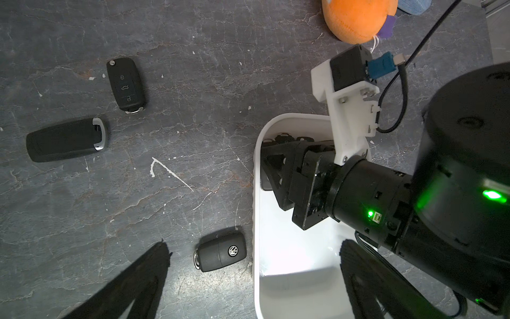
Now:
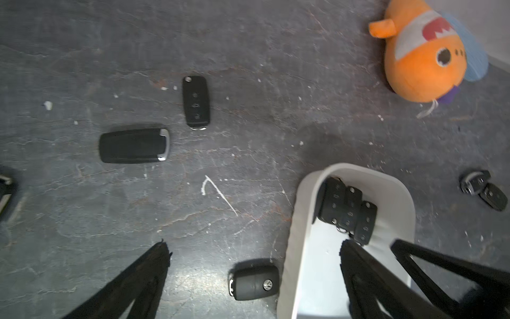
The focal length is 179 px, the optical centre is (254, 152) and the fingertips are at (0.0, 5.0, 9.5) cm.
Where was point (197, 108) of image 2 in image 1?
[127, 90]
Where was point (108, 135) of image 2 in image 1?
[33, 133]
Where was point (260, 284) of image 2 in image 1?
[225, 252]
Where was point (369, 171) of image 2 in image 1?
[313, 116]
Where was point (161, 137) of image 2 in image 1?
[95, 126]
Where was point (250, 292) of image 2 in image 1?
[216, 261]
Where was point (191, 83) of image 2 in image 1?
[116, 66]
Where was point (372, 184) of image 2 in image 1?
[322, 130]
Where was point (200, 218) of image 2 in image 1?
[153, 200]
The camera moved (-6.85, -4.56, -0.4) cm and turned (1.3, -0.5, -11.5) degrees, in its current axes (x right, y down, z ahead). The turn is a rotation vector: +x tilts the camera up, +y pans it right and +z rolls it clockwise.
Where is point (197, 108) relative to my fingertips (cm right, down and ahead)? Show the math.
Match in image 1: (127, 90)
Lens distortion: small
Without the rotation = (127, 90) rotated by (-1.3, 0.5, 11.5) degrees = (145, 71)
Shift in x = 145 - 197 = -52 px
Pixels from centre = 145 - 254 = -109 px
Depth = (focal length * move right - pixels from centre * move ahead) / shift = (179 * (-6.85) - (-109) * (-0.4)) / (-52) = (-1226.15 - 43.6) / (-52) = -1269.75 / (-52) = 24.4 cm
Right of the camera ~ -7.8 cm
Down from the camera ~ -5.7 cm
From the fingertips = (right, down, depth) - fingertips = (-7.8, -5.7, 24.4) - (0.0, 5.0, 9.5) = (-7.8, -10.7, 14.9) cm
Between the fingers? no
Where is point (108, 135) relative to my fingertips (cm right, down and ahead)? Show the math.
Match in image 1: (33, 133)
Lens distortion: small
Without the rotation = (33, 133) rotated by (-1.3, 0.5, 11.5) degrees = (46, 94)
Shift in x = 46 - 108 = -62 px
Pixels from centre = 46 - 254 = -208 px
Depth = (focal length * move right - pixels from centre * move ahead) / shift = (179 * (-6.85) - (-208) * (-0.4)) / (-62) = (-1226.15 - 83.2) / (-62) = -1309.35 / (-62) = 21.1 cm
Right of the camera = (x - centre x) * depth / focal length = (108 - 254) * 21.1 / 179 = -17.2 cm
Down from the camera = (y - centre y) * depth / focal length = (135 - 152) * 21.1 / 179 = -2.0 cm
From the fingertips = (right, down, depth) - fingertips = (-17.2, -2.0, 21.1) - (0.0, 5.0, 9.5) = (-17.2, -7.0, 11.6) cm
Between the fingers? no
